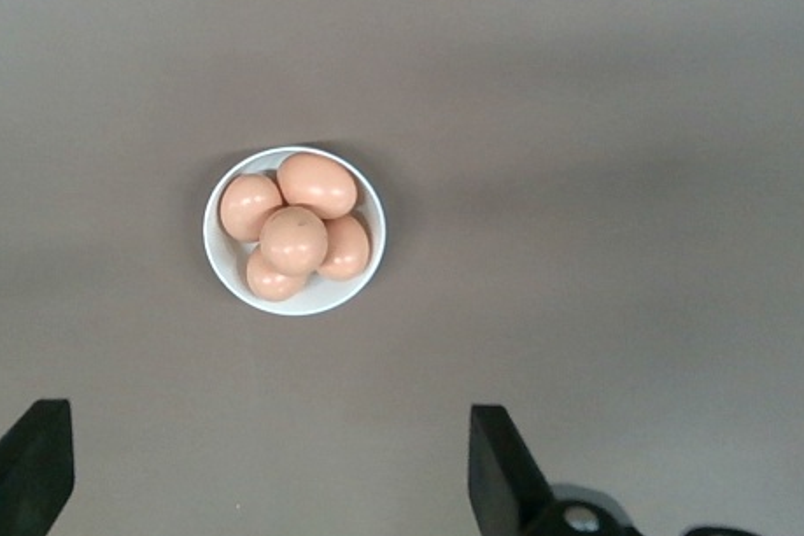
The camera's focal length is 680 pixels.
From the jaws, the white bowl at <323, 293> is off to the right as seen in the photo.
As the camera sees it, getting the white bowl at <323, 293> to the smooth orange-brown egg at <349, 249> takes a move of 2cm to the right, 3cm up and 2cm back.
